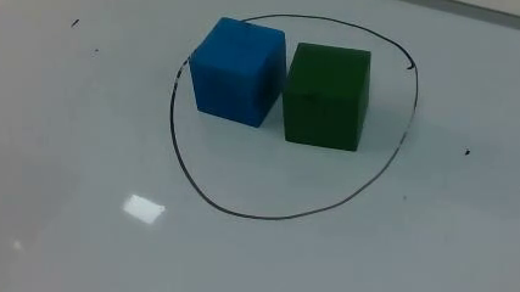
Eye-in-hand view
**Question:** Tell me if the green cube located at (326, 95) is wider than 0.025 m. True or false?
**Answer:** true

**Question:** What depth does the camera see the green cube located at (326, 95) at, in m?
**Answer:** approximately 0.468 m

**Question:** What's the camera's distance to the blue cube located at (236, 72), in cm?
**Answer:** approximately 48.7 cm

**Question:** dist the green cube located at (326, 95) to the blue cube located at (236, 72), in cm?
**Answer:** approximately 6.3 cm

